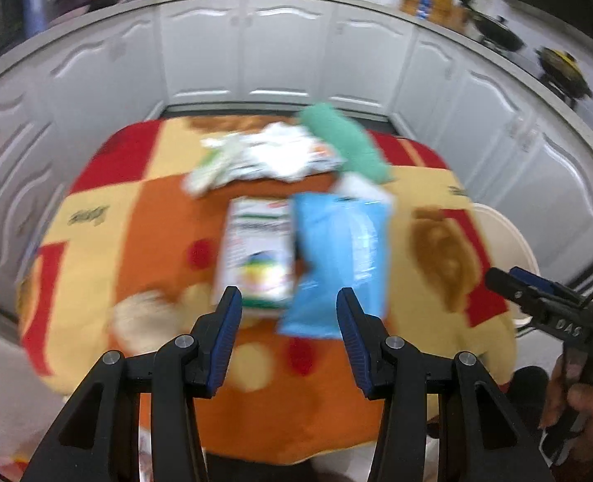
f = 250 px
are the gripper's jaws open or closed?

open

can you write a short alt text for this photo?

a black two-fingered gripper reaches toward a few items on a colorful covered table in a kitchen.

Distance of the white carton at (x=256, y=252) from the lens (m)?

In camera coordinates, the white carton at (x=256, y=252) has a depth of 0.197 m.

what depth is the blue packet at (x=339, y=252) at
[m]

The z-distance from the camera to the blue packet at (x=339, y=252) is 0.199 m.

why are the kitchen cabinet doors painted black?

they aren't black, the cabinet doors are white.

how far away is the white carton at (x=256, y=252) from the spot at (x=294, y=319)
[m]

The real-world distance between the spot at (x=294, y=319) and the white carton at (x=256, y=252) is approximately 0.060 m.

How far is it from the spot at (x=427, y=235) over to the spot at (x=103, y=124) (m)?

As the crow flies, the spot at (x=427, y=235) to the spot at (x=103, y=124) is 1.007 m.

